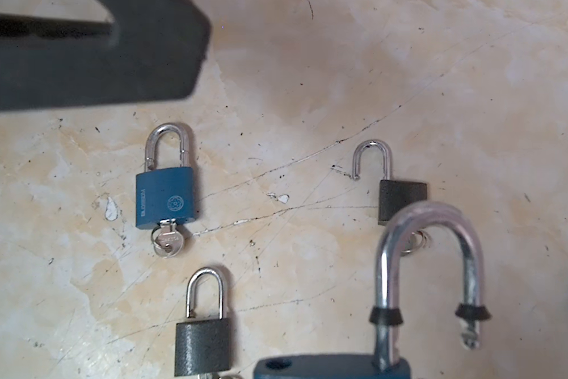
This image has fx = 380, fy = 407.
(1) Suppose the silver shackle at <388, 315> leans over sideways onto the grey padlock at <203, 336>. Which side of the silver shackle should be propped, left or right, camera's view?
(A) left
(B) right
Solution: A
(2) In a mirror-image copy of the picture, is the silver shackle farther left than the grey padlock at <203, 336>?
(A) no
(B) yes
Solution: B
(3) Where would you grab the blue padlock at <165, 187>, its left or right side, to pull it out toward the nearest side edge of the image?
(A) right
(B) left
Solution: B
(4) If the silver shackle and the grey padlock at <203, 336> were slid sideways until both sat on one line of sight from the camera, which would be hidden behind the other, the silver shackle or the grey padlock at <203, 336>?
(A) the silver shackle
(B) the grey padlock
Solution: B
